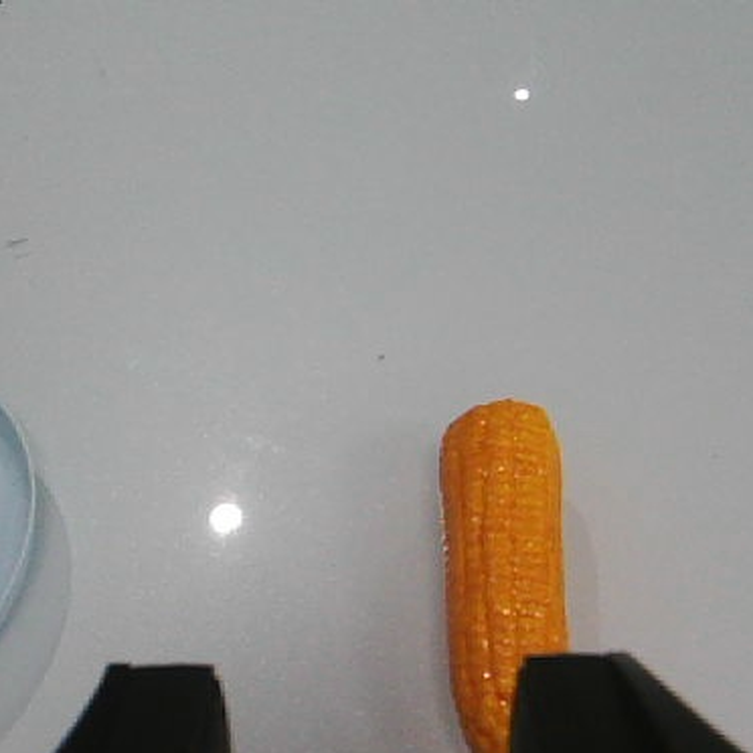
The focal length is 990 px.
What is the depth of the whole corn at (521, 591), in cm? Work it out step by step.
True size ≈ 3.9 cm
Edges: (446, 595), (563, 590)
Apparent size = √((563 - 446)² + (595 - 590)²) = 117 px
Depth = focal length · true size / apparent size = 990 · 3.9 / 117 = 33.0 cm
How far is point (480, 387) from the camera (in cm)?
41.9
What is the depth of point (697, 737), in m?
0.096
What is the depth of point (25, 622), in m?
0.383
